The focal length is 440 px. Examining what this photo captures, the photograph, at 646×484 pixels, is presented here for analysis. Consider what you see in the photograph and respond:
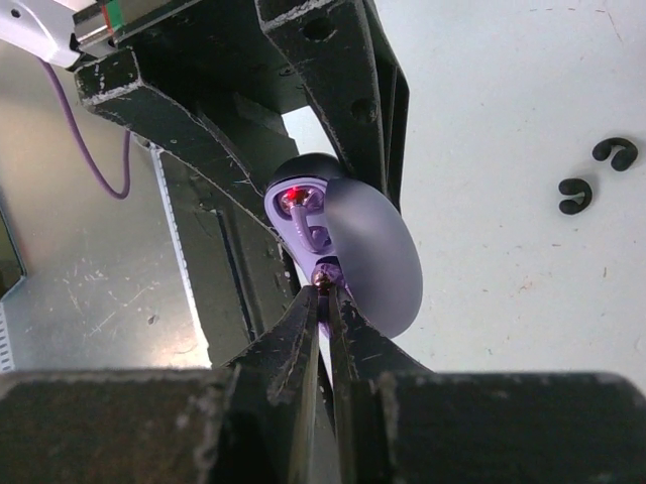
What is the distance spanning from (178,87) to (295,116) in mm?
313

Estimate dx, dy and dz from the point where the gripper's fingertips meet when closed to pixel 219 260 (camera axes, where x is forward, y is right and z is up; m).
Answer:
(0.306, -0.109, -0.002)

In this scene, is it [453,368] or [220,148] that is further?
[453,368]

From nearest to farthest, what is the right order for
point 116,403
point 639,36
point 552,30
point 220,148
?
point 116,403 < point 220,148 < point 639,36 < point 552,30

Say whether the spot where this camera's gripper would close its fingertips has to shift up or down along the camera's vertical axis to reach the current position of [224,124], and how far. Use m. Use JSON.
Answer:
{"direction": "up", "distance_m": 0.055}

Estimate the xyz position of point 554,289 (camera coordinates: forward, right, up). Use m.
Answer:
(0.326, 0.175, -0.036)

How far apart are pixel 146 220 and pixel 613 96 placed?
0.464 m

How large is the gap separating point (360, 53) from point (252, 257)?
1.139ft

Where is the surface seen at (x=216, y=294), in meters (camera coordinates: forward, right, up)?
(0.455, -0.112, -0.055)

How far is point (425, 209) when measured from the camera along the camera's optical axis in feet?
1.211

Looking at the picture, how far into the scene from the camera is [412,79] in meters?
0.377

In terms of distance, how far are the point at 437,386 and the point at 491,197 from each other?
1.120 feet

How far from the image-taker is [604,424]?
0.031 meters

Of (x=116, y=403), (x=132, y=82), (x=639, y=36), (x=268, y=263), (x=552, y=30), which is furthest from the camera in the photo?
(x=268, y=263)

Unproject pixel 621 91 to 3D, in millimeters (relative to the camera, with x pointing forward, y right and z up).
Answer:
(310, 216, 109)

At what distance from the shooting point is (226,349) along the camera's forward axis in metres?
0.447

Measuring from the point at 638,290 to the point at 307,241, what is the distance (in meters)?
0.280

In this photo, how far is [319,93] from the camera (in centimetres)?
11.8

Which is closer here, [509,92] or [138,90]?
[138,90]

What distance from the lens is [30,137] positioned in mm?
604

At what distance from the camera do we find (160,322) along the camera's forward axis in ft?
1.604

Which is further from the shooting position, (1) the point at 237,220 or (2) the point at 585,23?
(1) the point at 237,220

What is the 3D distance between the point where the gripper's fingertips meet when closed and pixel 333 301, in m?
0.026

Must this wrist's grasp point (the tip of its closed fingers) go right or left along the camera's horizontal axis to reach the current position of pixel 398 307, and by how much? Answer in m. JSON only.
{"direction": "right", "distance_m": 0.023}

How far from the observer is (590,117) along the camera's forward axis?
1.044 feet

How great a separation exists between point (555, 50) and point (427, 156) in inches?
4.83

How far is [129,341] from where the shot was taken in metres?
0.509
